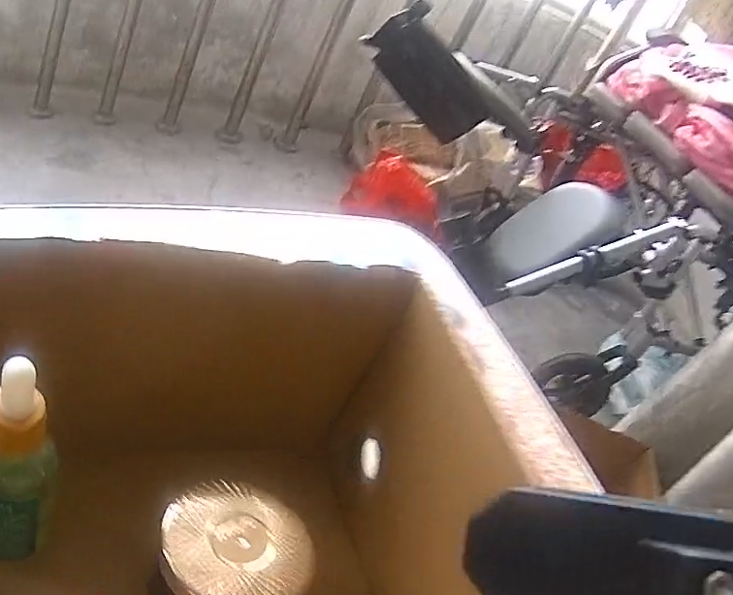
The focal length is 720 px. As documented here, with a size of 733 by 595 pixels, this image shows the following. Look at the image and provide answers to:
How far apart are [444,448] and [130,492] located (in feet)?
0.428

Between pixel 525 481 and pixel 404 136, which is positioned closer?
pixel 525 481

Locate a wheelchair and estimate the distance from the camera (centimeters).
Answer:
[671, 188], 121.1 centimeters

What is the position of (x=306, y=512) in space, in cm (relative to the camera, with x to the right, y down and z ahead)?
(-2.6, 9.5, 31.1)

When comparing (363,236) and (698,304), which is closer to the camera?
(363,236)

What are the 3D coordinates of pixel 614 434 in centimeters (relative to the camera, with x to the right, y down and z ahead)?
(40.7, 20.8, 112.1)

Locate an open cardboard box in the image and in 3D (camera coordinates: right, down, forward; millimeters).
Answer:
(487, 421), at (43, 43, 252)

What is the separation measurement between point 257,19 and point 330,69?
0.207 meters

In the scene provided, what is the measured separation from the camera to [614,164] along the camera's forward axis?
1.469 meters

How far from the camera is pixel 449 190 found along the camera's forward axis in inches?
57.31

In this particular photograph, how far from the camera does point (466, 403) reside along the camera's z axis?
0.263 meters

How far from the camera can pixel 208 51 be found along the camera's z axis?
4.908ft

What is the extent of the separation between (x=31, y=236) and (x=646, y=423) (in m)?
1.133

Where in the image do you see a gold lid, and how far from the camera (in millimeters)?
(235, 566), 229 millimeters

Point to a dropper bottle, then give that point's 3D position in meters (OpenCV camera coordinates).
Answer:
[14, 469], at (-0.117, 0.054, 0.215)

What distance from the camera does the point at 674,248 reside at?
1.035 m

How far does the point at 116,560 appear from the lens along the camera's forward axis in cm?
25.4

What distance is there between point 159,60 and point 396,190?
0.596 meters

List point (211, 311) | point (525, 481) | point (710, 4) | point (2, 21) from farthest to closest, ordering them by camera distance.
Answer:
point (710, 4) → point (2, 21) → point (211, 311) → point (525, 481)

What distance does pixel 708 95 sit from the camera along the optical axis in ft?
3.502

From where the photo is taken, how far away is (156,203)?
1331 millimetres
